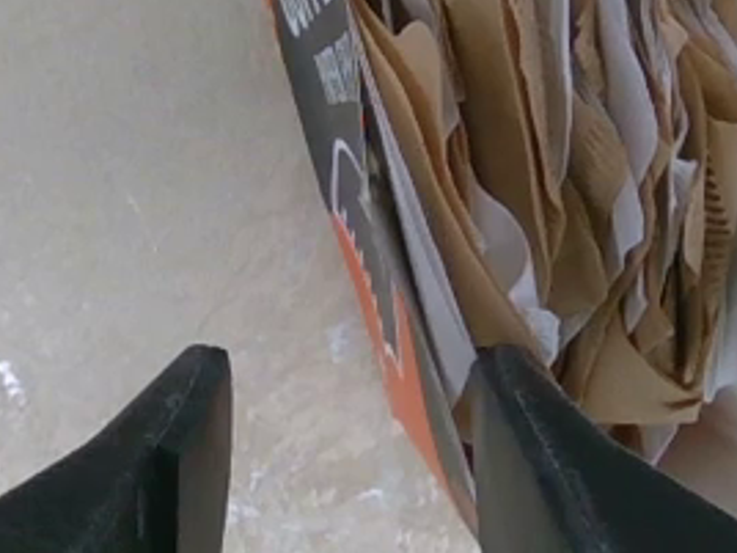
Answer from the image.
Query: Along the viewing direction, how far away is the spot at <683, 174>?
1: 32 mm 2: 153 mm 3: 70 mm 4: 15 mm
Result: 2
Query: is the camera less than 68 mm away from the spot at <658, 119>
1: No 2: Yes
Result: 1
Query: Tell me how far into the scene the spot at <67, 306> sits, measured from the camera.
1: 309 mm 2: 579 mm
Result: 1
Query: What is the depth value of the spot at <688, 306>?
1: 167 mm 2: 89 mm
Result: 1
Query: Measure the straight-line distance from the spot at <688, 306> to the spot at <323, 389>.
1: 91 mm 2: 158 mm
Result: 2
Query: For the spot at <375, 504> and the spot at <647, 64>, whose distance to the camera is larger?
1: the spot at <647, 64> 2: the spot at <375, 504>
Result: 2
